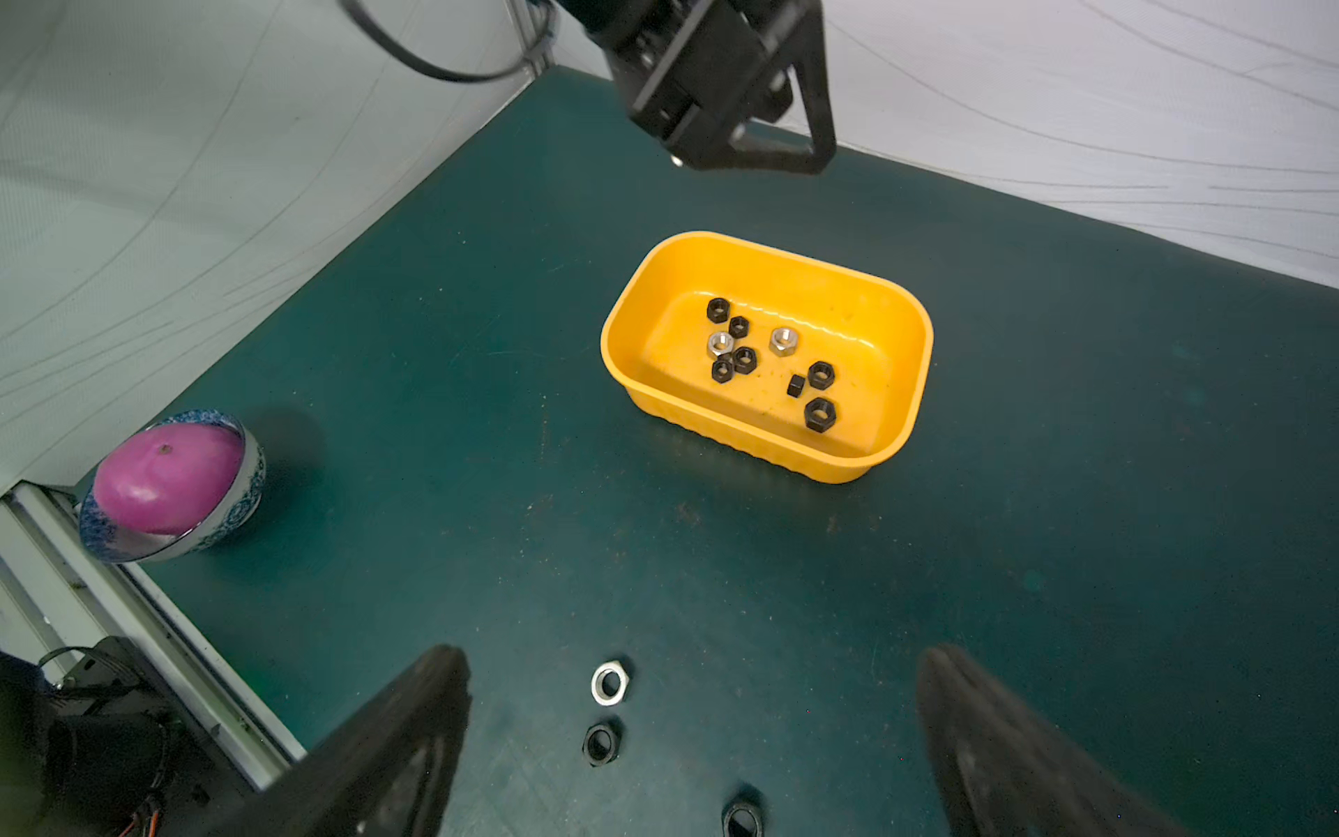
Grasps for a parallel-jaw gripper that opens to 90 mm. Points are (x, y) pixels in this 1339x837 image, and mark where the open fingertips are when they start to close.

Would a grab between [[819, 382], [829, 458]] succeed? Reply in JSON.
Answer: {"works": false, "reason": "blocked"}

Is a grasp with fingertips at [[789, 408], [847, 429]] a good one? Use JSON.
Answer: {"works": true}

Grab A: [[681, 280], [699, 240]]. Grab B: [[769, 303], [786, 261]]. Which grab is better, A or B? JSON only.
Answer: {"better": "B", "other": "slips"}

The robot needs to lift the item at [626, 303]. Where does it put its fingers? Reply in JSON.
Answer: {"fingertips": [[877, 393], [930, 418]]}

